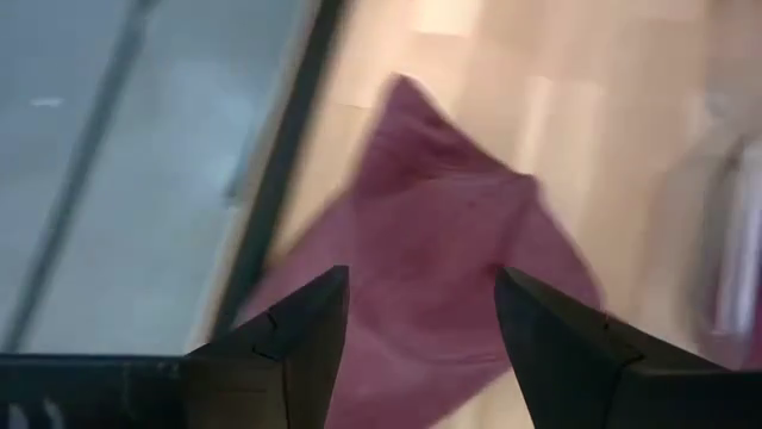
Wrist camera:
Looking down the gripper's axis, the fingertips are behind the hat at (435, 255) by 127 mm.
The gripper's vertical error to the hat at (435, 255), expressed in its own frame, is 51 mm down.
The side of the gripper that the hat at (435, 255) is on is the right.
